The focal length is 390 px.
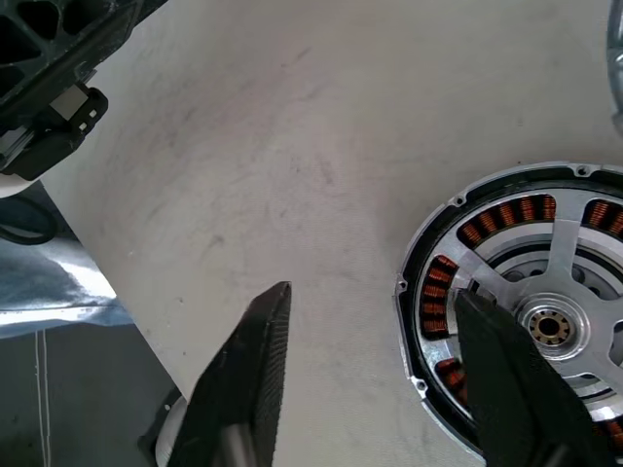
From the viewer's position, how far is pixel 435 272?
0.426 ft

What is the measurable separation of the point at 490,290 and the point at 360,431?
3.34 inches

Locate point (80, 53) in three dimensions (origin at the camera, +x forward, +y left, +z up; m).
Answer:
(0.093, 0.056, 0.044)

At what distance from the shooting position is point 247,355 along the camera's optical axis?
0.070 m

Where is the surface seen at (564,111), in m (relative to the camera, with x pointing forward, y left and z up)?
(0.134, -0.090, 0.043)

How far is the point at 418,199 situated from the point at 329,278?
0.052 metres

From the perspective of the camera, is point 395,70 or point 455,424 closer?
point 455,424

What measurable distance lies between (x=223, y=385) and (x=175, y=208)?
175mm

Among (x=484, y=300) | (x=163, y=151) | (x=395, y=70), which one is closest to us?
(x=484, y=300)

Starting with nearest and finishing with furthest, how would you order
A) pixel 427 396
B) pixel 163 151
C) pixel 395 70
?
pixel 427 396 < pixel 395 70 < pixel 163 151

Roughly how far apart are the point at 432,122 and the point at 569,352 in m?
0.095

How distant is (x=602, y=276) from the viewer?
11.0cm

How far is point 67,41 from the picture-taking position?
0.088m

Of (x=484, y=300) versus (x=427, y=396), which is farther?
(x=427, y=396)

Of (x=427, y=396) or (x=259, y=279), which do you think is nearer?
(x=427, y=396)

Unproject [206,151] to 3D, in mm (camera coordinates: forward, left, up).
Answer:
(216, 56, 46)

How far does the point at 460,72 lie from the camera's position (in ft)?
0.497

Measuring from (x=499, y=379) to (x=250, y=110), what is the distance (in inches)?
6.76

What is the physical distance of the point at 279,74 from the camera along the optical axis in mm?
195

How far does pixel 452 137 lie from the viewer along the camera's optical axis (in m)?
0.152

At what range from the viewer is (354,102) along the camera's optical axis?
0.567ft

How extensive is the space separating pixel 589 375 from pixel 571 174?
0.190 feet

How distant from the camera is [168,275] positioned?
0.223m
